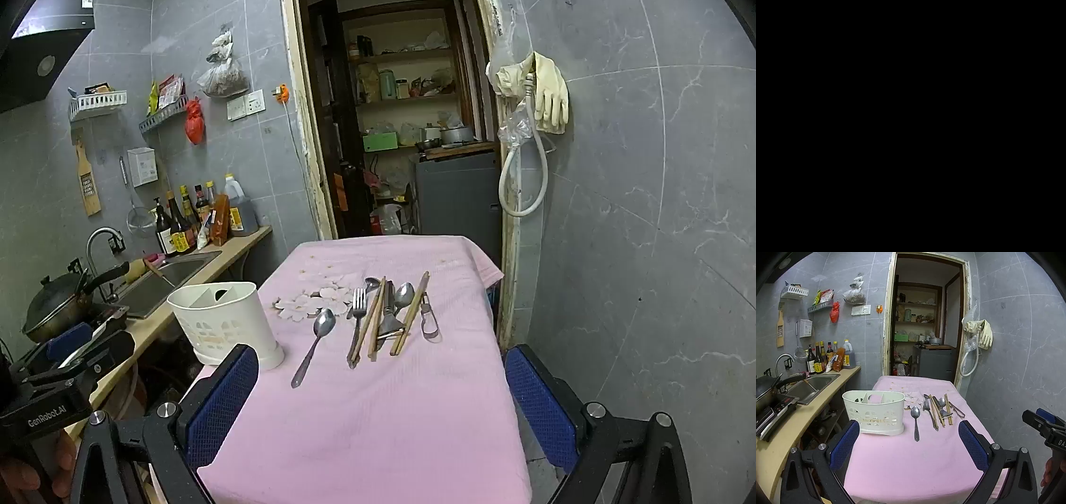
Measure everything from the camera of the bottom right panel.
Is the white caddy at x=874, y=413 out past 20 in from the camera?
no

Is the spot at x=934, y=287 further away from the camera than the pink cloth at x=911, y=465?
yes

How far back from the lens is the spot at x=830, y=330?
82.4 cm

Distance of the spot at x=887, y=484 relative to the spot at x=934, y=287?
257.8 cm

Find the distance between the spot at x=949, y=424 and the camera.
41.6 cm

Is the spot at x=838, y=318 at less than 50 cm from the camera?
no

